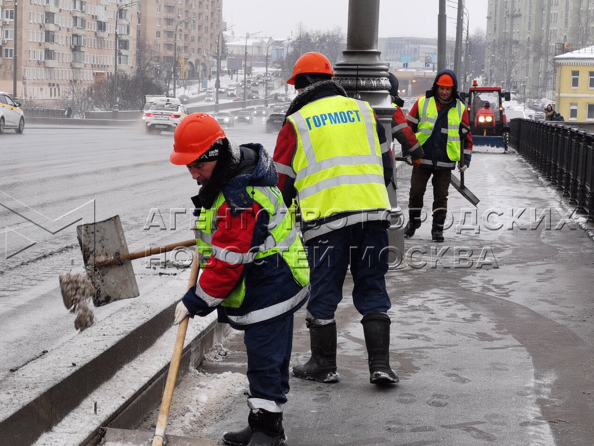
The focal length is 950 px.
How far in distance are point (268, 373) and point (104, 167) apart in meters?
16.7

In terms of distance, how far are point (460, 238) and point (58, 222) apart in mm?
4982

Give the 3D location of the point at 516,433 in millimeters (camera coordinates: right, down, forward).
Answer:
(1063, 1016, 4612)

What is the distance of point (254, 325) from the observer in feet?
13.9

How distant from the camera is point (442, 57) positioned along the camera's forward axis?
29421 millimetres

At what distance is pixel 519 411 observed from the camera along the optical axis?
4943 millimetres

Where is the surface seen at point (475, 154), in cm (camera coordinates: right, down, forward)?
(569, -219, 3055)

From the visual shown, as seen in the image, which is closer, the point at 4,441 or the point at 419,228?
the point at 4,441

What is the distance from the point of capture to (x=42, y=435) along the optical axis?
3862 mm

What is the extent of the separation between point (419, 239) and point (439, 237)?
0.34 metres

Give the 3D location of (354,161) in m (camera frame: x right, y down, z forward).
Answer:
(0.33, -0.35, 5.43)

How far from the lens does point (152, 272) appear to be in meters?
8.62

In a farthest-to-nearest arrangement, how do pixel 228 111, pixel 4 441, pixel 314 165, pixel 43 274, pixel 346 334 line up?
pixel 228 111
pixel 43 274
pixel 346 334
pixel 314 165
pixel 4 441

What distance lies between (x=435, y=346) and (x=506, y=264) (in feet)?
11.7

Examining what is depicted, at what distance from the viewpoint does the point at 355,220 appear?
5392 mm

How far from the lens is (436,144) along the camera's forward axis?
10956 millimetres

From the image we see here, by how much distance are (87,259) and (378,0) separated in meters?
4.48

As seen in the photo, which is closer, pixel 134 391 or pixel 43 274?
pixel 134 391

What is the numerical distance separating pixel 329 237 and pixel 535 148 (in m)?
20.4

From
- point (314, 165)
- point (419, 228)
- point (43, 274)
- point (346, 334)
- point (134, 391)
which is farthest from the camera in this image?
point (419, 228)

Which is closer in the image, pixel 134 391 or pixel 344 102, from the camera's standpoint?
pixel 134 391

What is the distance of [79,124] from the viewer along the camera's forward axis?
4959 centimetres

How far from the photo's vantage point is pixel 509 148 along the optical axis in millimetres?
36503
